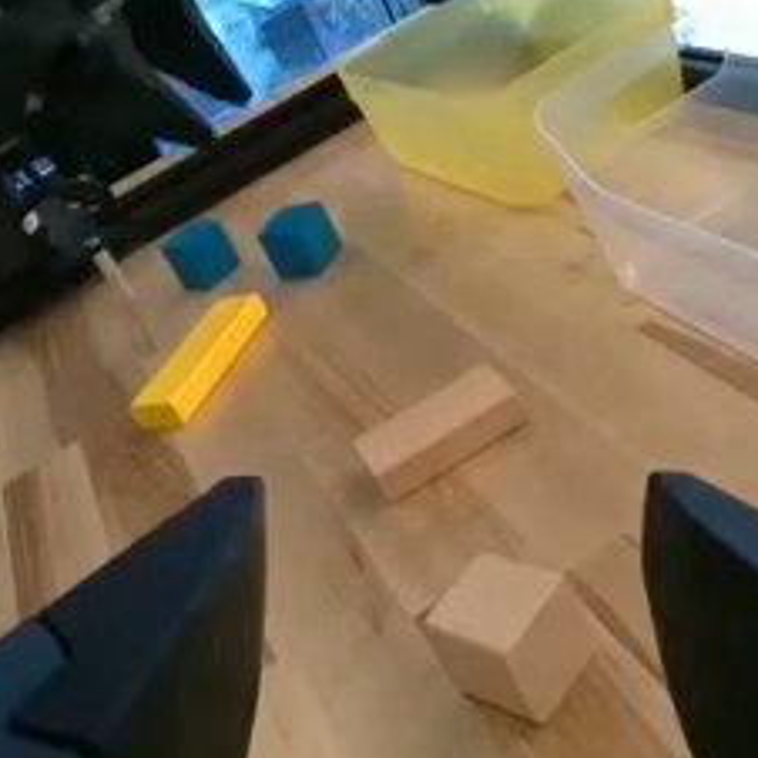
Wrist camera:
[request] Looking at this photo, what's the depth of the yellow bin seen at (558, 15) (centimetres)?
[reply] Close to 69 centimetres.
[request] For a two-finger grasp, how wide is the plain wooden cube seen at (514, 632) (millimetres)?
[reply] 42 millimetres wide.
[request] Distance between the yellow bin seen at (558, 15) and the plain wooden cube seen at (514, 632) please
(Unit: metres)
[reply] About 0.50 metres apart.
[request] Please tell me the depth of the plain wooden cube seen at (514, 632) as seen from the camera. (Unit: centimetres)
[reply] Depth: 29 centimetres.
